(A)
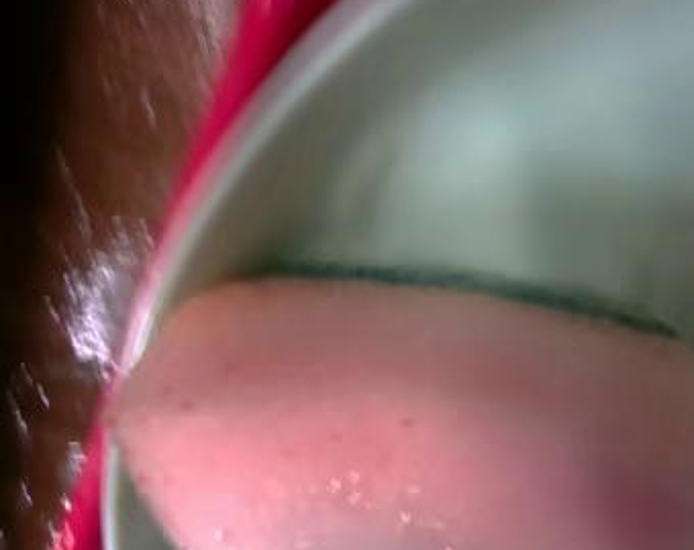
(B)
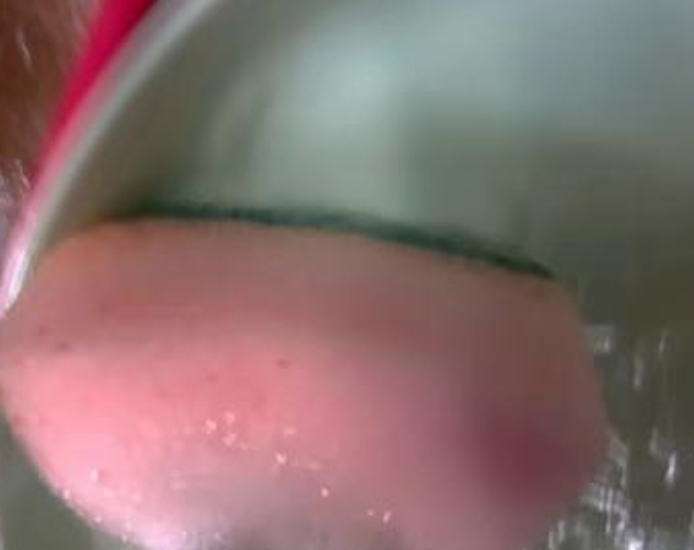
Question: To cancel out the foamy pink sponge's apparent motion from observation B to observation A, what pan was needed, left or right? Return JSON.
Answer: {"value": "right"}

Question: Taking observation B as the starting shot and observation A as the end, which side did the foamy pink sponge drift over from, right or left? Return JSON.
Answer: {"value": "left"}

